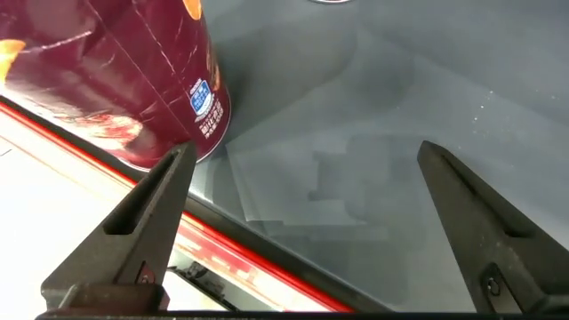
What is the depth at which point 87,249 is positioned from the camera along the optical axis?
0.230 feet

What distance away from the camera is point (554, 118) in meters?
0.159

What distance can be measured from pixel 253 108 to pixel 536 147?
150 millimetres

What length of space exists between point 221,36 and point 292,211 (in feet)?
0.341

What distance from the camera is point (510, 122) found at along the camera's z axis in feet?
0.512

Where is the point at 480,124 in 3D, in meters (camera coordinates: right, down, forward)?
(0.105, -0.021, 0.154)

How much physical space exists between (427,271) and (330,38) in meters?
0.128

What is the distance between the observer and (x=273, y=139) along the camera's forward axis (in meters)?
0.144

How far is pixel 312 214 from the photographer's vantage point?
134 millimetres

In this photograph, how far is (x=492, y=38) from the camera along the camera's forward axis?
17.2 cm

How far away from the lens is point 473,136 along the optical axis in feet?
0.498

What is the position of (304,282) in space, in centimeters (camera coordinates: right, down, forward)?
(1.0, 5.3, 12.9)

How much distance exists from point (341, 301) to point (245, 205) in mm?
60

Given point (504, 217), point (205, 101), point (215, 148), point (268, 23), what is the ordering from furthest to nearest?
point (268, 23) > point (215, 148) > point (205, 101) > point (504, 217)

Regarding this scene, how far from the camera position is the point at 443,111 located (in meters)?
0.155

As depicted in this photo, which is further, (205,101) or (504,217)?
(205,101)

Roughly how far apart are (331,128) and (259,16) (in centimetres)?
7.8

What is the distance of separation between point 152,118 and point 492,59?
0.608 feet

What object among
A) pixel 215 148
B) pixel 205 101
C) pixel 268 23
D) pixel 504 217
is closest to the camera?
pixel 504 217

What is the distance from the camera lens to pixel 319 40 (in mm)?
162

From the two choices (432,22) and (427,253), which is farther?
(432,22)

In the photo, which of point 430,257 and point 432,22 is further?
point 432,22

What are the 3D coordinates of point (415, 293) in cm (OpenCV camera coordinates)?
(5.8, 5.7, 12.7)
